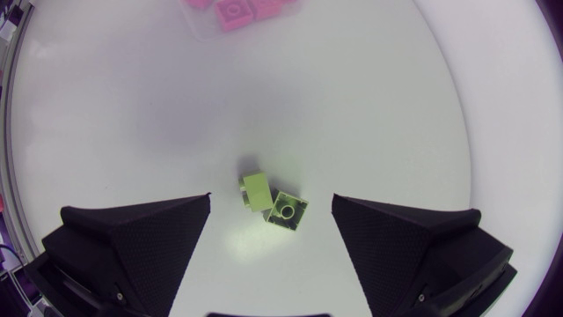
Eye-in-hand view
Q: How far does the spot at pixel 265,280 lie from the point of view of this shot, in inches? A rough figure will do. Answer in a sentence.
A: In camera coordinates, the spot at pixel 265,280 has a depth of 8 inches.
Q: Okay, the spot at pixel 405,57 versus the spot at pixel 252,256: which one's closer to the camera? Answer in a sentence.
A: Of the spot at pixel 405,57 and the spot at pixel 252,256, the shallower in depth is the spot at pixel 252,256.
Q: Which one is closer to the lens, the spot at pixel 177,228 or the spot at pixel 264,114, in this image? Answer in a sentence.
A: Depth-wise, of the spot at pixel 177,228 and the spot at pixel 264,114, the nearer is the spot at pixel 177,228.
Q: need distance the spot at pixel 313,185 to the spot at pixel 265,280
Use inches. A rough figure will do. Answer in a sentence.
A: Between the spot at pixel 313,185 and the spot at pixel 265,280, the distance is 5 inches.
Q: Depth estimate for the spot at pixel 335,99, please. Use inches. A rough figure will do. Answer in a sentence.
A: From the lens, the spot at pixel 335,99 is about 8 inches away.
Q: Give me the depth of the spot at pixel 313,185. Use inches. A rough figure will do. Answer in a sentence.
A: The spot at pixel 313,185 has a depth from the camera of 8 inches.
